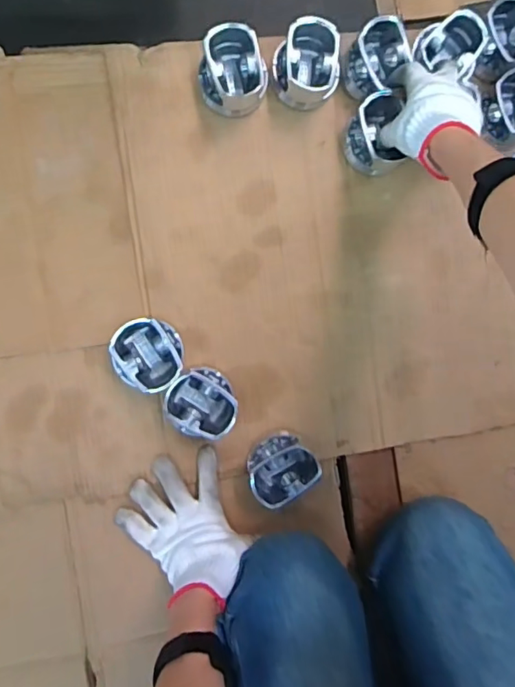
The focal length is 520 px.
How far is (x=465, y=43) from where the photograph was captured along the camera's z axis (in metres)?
0.60

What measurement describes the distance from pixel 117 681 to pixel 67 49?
0.68 meters

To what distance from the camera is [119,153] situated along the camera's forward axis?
55.9 centimetres

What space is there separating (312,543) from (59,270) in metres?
0.39

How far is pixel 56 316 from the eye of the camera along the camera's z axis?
55.4cm

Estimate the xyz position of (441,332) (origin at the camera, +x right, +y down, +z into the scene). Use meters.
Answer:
(0.223, -0.014, 0.626)

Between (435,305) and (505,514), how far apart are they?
0.28 metres

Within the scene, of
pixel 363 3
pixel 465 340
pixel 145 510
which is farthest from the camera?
pixel 363 3

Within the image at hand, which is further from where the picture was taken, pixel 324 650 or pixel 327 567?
pixel 327 567

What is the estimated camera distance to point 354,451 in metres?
0.61

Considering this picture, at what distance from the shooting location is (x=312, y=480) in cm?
55.4

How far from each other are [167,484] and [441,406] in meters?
0.34

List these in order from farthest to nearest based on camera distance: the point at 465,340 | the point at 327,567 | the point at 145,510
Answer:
the point at 465,340
the point at 145,510
the point at 327,567

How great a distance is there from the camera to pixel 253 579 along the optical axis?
50.6 cm

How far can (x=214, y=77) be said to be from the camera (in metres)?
0.54

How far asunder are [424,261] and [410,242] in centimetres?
2.7

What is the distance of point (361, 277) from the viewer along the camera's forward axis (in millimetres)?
602

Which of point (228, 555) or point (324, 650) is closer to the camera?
point (324, 650)

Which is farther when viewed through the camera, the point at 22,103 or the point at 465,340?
the point at 465,340

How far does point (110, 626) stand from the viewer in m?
0.57

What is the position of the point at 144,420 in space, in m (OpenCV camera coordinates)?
(-0.125, 0.084, 0.570)

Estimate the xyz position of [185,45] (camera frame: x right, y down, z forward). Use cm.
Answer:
(-8.0, -32.8, 56.8)

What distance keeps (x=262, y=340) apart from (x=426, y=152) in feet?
0.85
